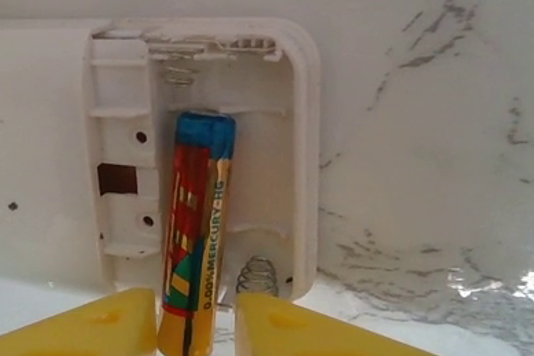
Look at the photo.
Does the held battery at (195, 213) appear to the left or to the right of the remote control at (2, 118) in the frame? right
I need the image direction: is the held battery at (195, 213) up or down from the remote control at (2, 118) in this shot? down
